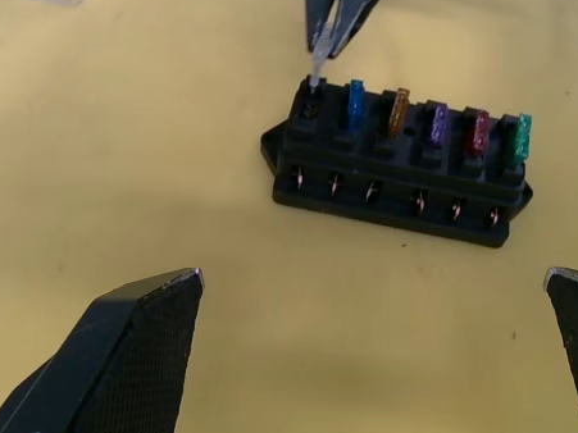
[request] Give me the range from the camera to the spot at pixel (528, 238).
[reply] approximately 20.9 centimeters
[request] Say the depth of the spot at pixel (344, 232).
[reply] approximately 21.3 centimeters
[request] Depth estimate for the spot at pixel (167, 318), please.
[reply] approximately 8.5 centimeters
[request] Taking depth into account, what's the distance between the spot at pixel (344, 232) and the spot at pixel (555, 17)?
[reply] approximately 21.5 centimeters
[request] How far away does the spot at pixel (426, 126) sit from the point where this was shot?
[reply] approximately 20.1 centimeters
